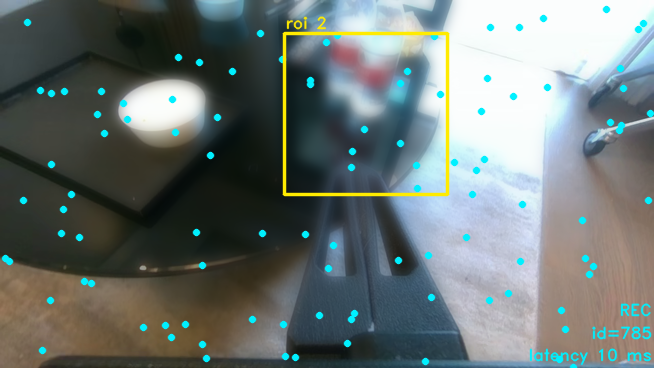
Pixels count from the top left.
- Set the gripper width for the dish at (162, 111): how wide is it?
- 119 mm
